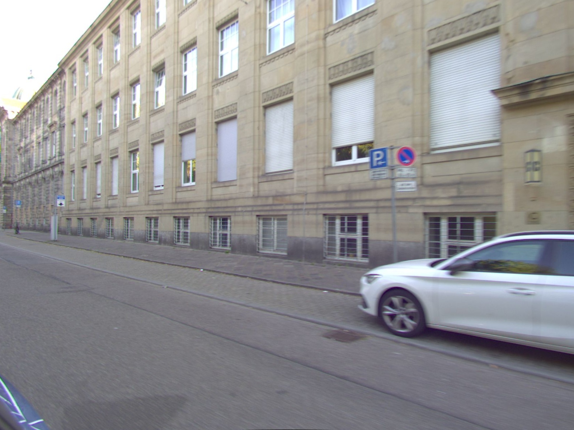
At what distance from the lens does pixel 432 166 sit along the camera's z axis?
29.9 ft

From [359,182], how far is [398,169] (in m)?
3.47

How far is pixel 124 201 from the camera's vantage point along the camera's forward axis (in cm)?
2322

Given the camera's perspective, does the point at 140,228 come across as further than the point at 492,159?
Yes

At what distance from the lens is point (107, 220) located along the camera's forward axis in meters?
25.4

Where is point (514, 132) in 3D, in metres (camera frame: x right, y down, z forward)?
(4.87, -1.72, 7.60)

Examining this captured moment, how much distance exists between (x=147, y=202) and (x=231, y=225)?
26.2ft

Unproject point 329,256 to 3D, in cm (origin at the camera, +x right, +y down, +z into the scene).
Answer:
(140, 130, 1160)

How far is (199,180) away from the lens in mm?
16743

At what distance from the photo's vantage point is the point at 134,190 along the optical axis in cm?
2345

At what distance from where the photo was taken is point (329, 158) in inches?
456

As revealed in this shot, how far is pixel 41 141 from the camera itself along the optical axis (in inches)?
1607

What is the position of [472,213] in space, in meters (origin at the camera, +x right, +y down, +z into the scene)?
(4.38, -0.03, 8.40)

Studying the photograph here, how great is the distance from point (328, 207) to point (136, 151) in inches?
635

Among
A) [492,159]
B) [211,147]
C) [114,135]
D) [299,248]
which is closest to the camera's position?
[492,159]

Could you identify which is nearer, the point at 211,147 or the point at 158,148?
the point at 211,147

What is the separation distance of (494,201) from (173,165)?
15.2m

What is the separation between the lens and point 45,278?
9948mm

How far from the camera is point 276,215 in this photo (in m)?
12.9

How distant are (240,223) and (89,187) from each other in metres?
19.2

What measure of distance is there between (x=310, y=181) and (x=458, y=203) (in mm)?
4780

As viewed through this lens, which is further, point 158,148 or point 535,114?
point 158,148

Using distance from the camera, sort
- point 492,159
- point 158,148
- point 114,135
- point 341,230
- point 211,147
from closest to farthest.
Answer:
point 492,159 < point 341,230 < point 211,147 < point 158,148 < point 114,135
